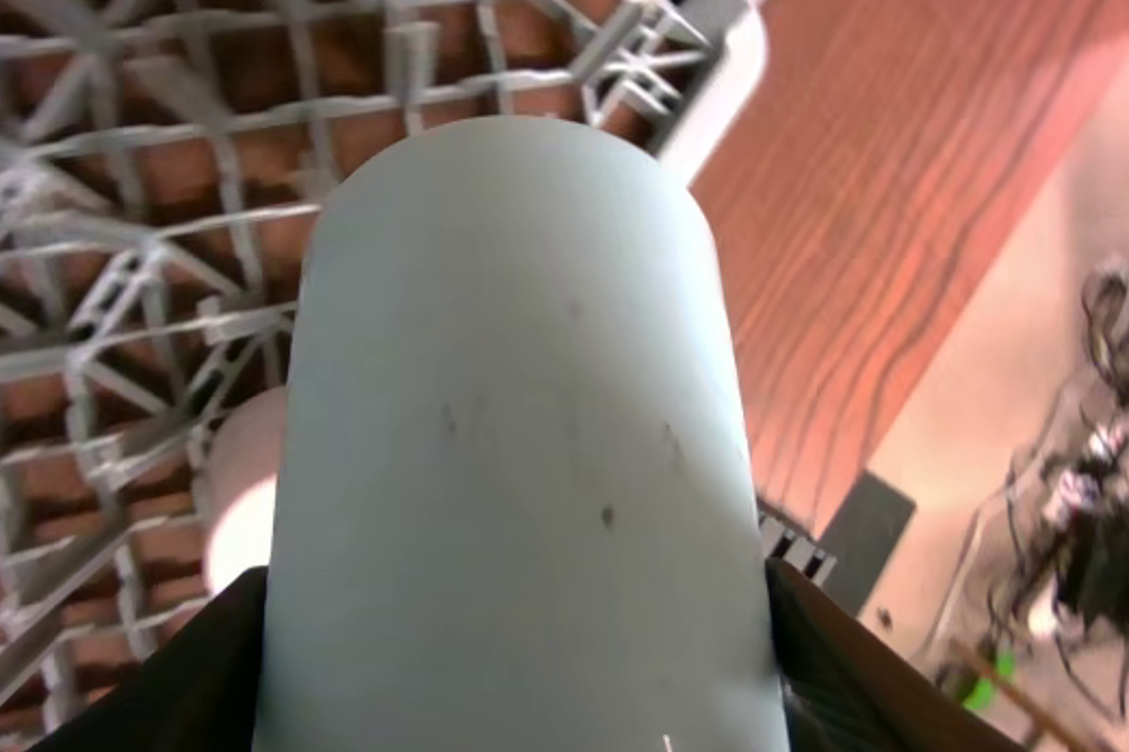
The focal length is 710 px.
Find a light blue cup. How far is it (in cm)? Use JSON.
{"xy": [521, 415], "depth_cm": 7.8}
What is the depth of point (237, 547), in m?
0.201
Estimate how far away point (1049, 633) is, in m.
1.440
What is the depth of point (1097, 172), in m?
1.320
